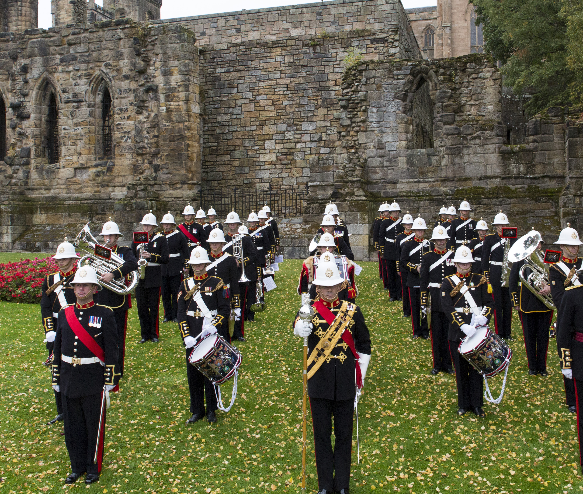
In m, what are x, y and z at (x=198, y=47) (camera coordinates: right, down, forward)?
(-3.98, -8.53, 24.24)

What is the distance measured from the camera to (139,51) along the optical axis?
75.7 ft

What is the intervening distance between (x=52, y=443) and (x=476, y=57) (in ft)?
58.5

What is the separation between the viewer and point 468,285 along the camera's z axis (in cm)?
670

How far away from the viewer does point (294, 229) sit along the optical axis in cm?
2034

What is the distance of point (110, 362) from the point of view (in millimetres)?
5572

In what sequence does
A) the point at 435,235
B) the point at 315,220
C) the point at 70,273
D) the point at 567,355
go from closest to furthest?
the point at 567,355
the point at 70,273
the point at 435,235
the point at 315,220

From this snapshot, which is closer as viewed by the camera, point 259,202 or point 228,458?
point 228,458

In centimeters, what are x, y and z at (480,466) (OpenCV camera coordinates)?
(186, 215, 558)

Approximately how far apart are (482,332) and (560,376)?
2639 mm

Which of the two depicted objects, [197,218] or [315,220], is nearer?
[197,218]

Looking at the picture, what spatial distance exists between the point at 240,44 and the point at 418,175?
11.0 m

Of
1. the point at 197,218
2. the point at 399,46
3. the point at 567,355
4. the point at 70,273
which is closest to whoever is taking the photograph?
the point at 567,355

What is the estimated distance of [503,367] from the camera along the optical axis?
6.21 meters

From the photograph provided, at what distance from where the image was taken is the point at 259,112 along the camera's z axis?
81.7ft

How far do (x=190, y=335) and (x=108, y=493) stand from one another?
5.82 ft

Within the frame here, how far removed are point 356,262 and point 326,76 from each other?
9.55 m

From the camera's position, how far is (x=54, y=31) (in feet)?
78.7

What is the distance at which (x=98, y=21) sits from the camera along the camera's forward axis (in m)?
23.3

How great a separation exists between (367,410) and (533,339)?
9.29 feet

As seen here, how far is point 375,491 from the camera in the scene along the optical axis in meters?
5.22

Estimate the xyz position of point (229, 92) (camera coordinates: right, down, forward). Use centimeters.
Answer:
(-274, -689, 2528)

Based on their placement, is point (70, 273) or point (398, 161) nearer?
point (70, 273)
